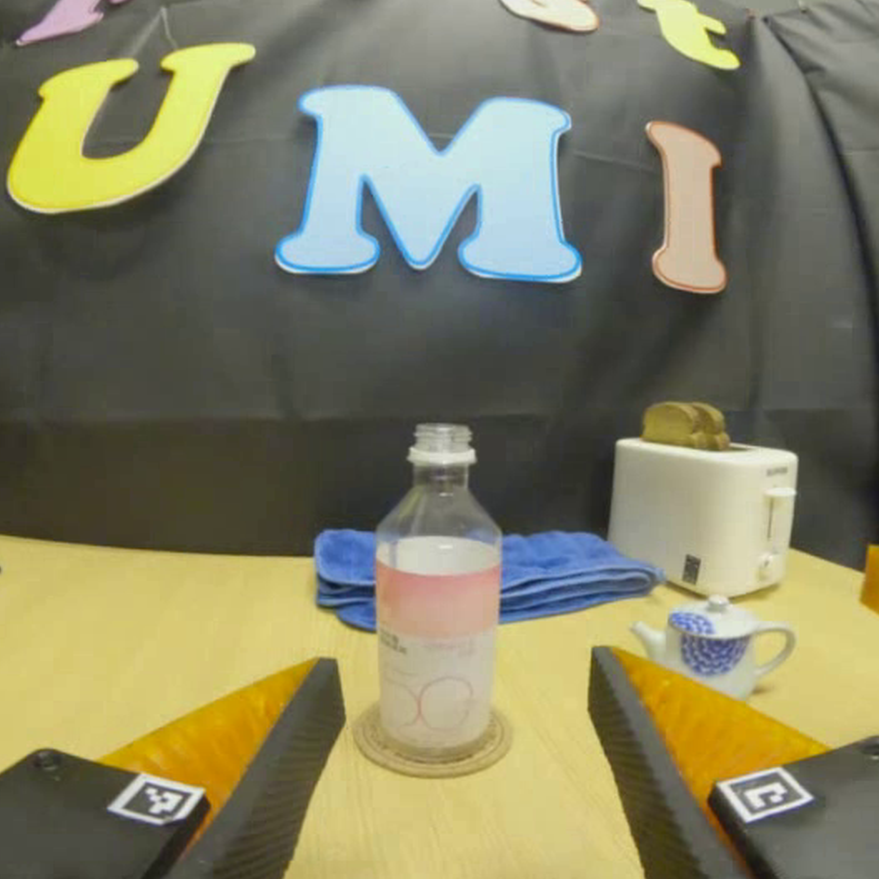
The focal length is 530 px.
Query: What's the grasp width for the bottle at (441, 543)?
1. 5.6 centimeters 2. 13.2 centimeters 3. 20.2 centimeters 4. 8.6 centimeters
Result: 1
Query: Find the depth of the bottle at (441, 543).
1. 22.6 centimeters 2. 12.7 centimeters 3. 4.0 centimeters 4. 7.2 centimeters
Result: 1
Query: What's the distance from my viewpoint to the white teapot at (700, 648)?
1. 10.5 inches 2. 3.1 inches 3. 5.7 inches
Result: 1
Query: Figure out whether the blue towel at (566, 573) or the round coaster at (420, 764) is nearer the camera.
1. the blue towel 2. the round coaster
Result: 2
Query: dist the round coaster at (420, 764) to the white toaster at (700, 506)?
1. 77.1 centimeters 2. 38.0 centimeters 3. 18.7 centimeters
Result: 2
